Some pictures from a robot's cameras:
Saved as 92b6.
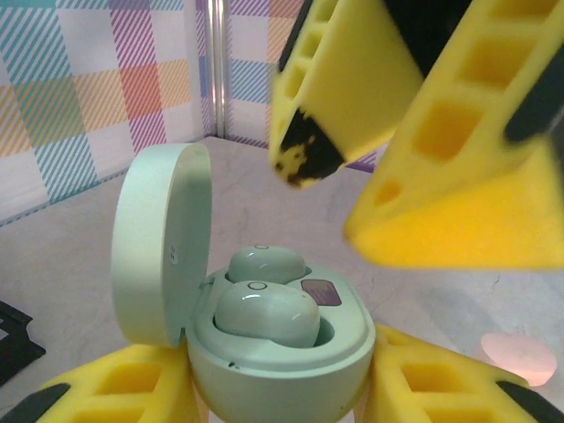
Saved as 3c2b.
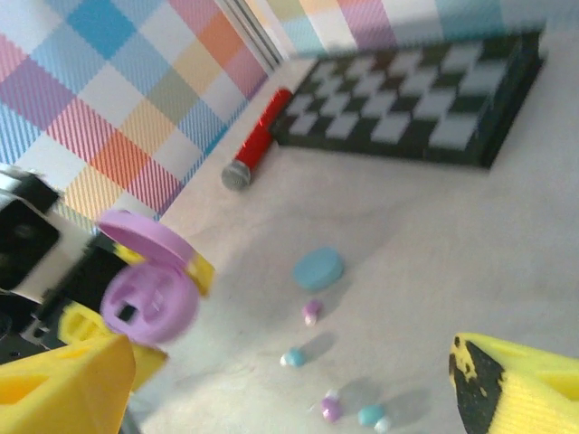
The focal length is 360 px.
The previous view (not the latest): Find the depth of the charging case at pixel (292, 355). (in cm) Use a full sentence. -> Seen from the camera, the charging case at pixel (292, 355) lies at a depth of 6.0 centimeters.
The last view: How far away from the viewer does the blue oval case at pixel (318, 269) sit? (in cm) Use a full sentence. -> Looking through the camera, the blue oval case at pixel (318, 269) is about 40.8 centimeters away.
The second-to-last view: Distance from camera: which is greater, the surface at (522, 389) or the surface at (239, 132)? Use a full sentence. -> Between the surface at (522, 389) and the surface at (239, 132), the more distant from the lens is the surface at (239, 132).
